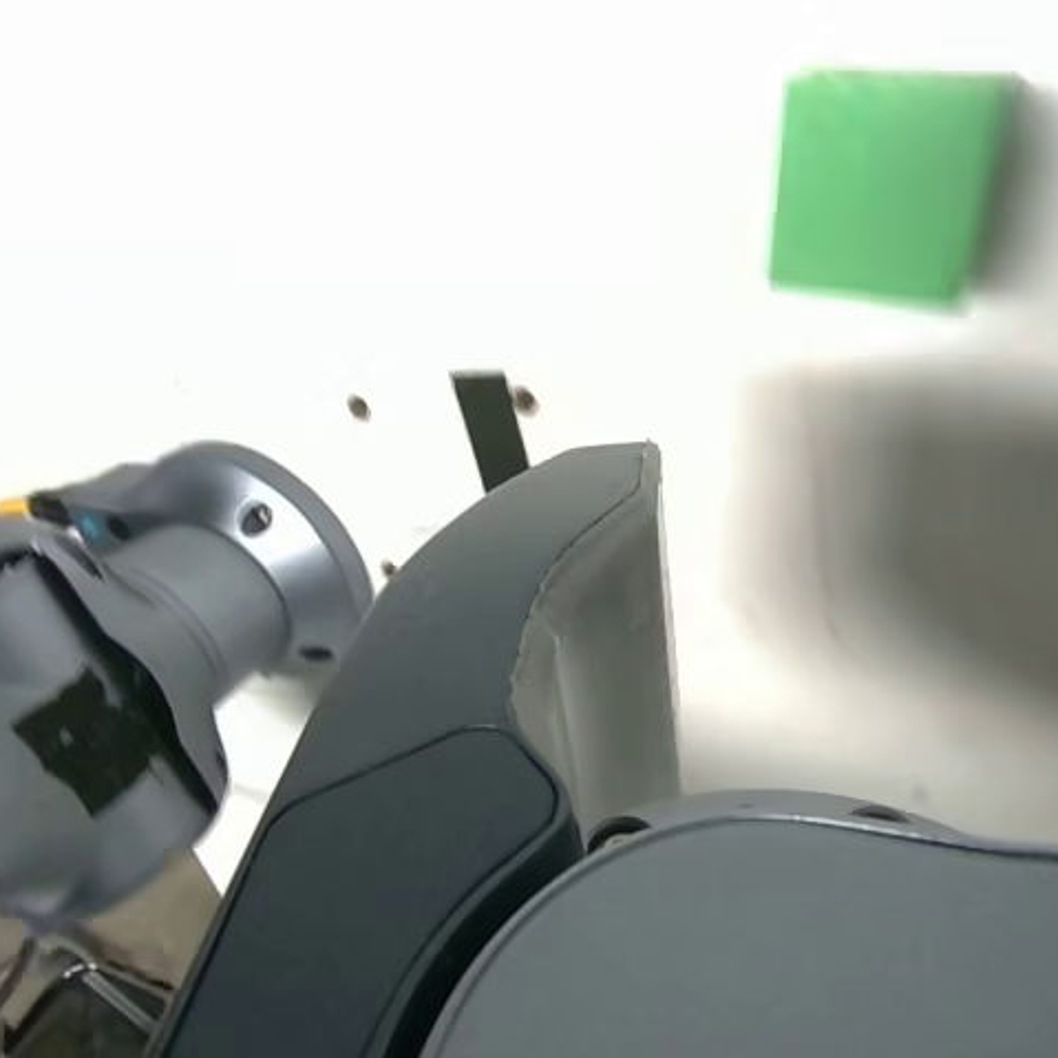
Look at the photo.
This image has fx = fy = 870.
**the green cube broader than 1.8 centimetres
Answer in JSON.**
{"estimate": true}

